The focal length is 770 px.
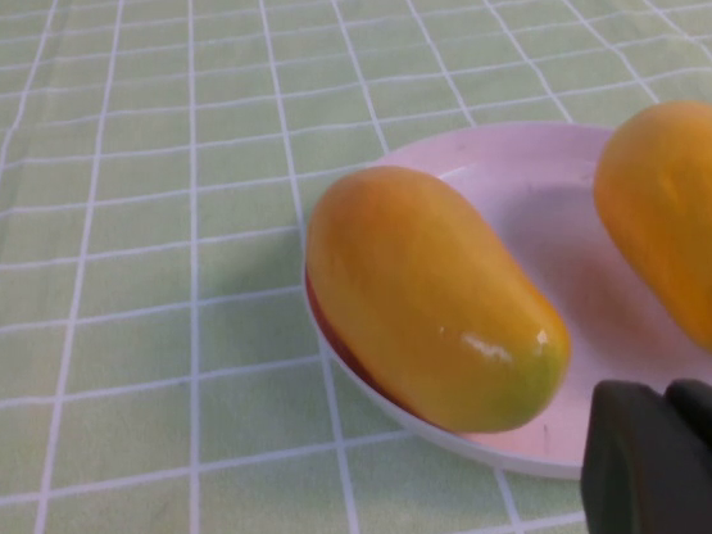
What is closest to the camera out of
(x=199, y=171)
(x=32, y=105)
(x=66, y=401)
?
(x=66, y=401)

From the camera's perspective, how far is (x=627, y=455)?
88 mm

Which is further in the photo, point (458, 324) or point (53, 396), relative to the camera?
point (53, 396)

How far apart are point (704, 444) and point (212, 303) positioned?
0.24 metres

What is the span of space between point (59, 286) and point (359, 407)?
0.466 feet

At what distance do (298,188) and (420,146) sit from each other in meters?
0.06

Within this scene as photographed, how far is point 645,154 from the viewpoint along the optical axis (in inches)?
10.63

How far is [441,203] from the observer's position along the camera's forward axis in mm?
254

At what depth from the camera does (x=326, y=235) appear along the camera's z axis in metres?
0.26

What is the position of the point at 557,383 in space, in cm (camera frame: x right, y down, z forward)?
(5.6, 3.3, 21.7)

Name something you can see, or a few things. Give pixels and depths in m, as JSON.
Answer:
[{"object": "pink plate", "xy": [525, 189], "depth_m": 0.345}]

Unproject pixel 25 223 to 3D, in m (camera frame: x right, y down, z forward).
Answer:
(-0.151, -0.020, 0.355)

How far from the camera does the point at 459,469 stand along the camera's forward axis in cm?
24.3

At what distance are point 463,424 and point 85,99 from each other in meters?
0.31

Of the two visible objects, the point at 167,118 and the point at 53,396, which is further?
the point at 167,118

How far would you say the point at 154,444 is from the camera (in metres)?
0.26

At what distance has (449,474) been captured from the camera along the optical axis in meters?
0.24

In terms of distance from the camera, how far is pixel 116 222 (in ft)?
1.15
